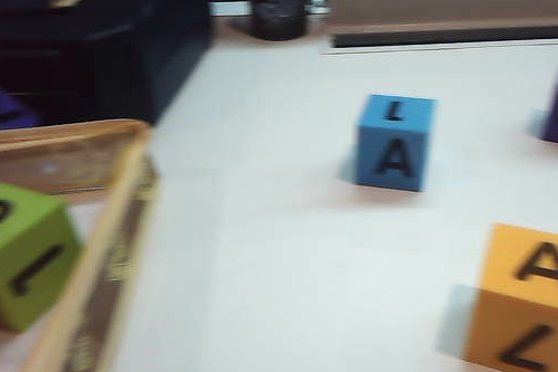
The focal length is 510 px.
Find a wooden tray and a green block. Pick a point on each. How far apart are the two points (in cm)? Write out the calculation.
Wooden tray: pixel (88, 250), depth ≈ 24.4 cm
Green block: pixel (21, 258), depth ≈ 25.0 cm
Difference in the image plane ≈ 3.7 cm
Depth difference = 25.0 - 24.4 = 0.6 cm
Total distance = √(difference in the image plane² + depth difference²) = √(3.7² + 0.6²) = 3.7 cm
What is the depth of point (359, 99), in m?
0.49
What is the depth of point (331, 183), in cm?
37.7
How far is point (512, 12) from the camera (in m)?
0.69
